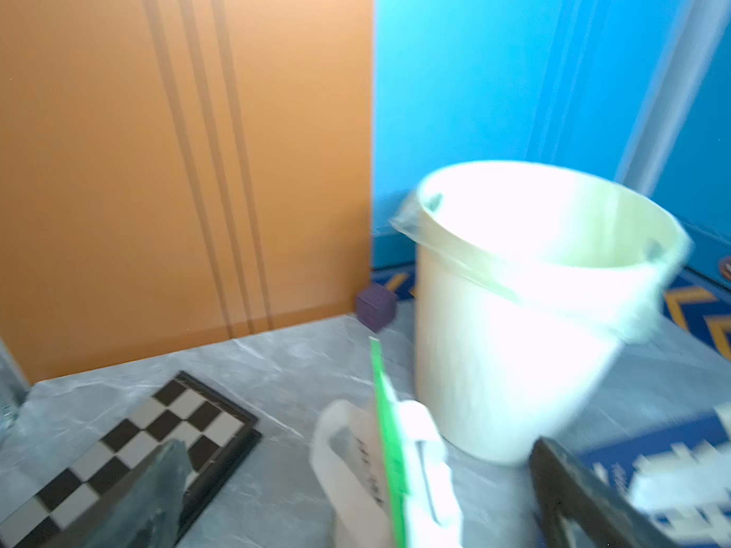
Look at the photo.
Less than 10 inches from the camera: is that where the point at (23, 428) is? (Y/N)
N
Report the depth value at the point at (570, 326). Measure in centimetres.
30.9
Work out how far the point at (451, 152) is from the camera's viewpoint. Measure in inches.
24.3
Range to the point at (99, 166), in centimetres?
45.0
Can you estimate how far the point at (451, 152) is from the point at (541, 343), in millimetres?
384
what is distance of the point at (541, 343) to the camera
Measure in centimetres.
33.7
